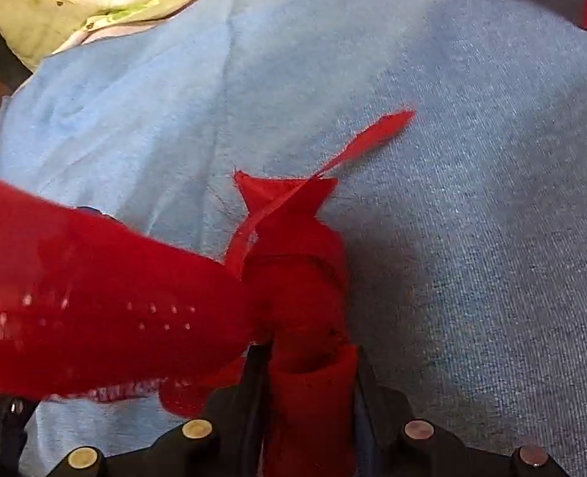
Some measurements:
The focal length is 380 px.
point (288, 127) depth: 21 cm
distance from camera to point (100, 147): 35 cm
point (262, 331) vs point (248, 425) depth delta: 3 cm
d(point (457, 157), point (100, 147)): 34 cm
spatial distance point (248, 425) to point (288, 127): 17 cm
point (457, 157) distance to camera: 16 cm
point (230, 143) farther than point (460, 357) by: 11 cm
